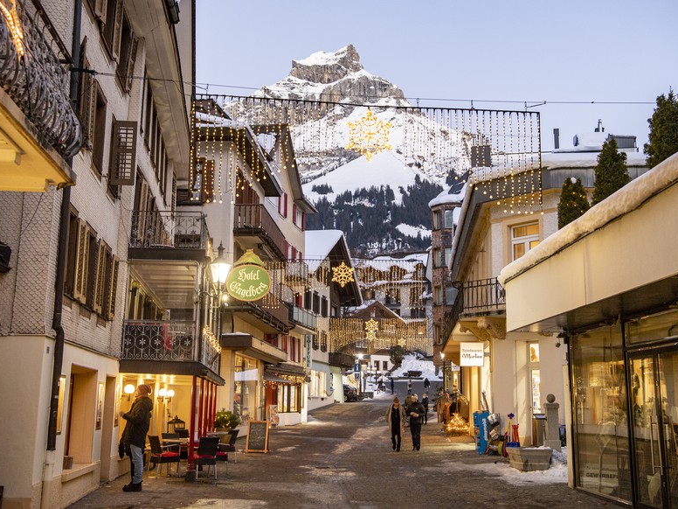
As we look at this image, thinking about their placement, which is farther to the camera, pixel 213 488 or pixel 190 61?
pixel 190 61

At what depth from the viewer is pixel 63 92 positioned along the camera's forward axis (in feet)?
26.0

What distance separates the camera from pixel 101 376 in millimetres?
16563

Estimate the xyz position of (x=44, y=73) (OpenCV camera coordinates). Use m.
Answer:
(-2.52, -1.55, 7.33)

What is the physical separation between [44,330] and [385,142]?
7.29m

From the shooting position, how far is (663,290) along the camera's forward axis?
32.8ft

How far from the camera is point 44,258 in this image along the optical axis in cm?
1225

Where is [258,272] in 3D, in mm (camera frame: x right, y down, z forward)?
(-2195, 487, 23227)

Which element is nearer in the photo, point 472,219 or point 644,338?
point 644,338

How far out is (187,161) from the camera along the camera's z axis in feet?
91.2

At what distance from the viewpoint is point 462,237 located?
3298cm

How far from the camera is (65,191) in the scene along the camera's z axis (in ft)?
41.3

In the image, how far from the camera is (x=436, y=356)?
66348 millimetres

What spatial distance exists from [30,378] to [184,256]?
815cm

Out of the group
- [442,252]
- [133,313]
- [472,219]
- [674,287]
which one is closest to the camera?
[674,287]

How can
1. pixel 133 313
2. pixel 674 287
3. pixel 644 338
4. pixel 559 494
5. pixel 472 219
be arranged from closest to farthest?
pixel 674 287
pixel 644 338
pixel 559 494
pixel 133 313
pixel 472 219

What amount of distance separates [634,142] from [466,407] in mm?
12190

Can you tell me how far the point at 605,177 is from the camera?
48.3ft

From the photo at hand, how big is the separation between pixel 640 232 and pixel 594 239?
1526 millimetres

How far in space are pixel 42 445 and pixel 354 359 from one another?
6470 centimetres

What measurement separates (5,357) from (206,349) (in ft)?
33.4

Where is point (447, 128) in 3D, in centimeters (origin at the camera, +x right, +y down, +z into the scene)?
(196, -226, 1538)

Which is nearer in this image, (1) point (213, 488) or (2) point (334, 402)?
(1) point (213, 488)
